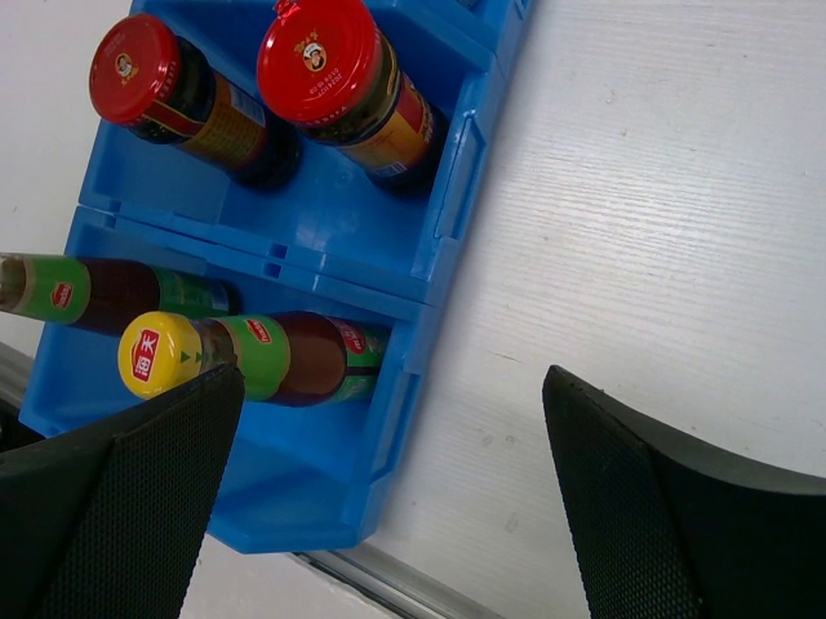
the jars at column 319, row 53 left/right of gripper	left
end effector to the jars at column 319, row 53 axial	0.16 m
the metal rail at column 389, row 587 offset left or right	left 0.01 m
gap fingertips the yellow-capped bottle at column 156, row 355	0.10 m
